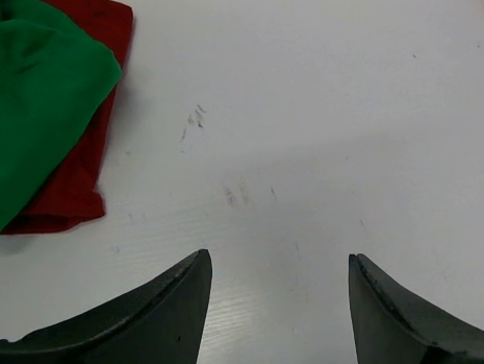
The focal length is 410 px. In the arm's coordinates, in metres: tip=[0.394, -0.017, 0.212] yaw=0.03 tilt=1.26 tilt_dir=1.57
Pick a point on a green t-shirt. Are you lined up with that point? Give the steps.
Green t-shirt: at (37, 78)
Spot straight below the gripper: (264, 323)
Offset right in the image ≈ -0.178 m
Offset up in the image ≈ 0.164 m
Image right, in the arm's axes = (cos(yaw), sin(yaw)) = (cos(0.03), sin(0.03)) = (1.000, 0.030)
Image up, in the arm's axes = (-sin(yaw), cos(yaw)) = (-0.030, 1.000)
Move = offset right × image right + offset up × image up = -0.178 × (1.000, 0.030) + 0.164 × (-0.030, 1.000) = (-0.183, 0.159) m
Target = tip + move = (0.394, -0.017) + (-0.183, 0.159) = (0.211, 0.142) m
Distance to move = √((-0.183)² + 0.159²) = 0.242 m
Lined up (within 0.02 m)? 0.242 ≥ 0.02, so no
